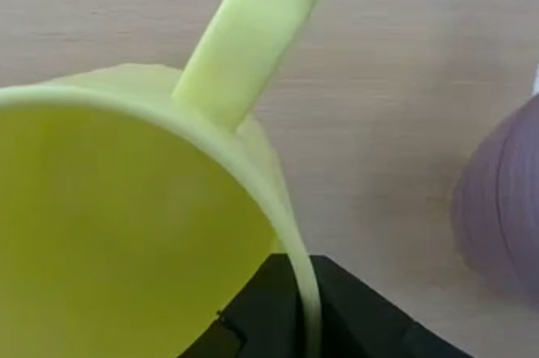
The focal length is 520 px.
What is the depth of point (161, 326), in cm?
14.5
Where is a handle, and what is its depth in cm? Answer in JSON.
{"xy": [246, 28], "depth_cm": 9.3}
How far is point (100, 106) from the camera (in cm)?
8.2
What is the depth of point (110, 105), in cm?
8.2
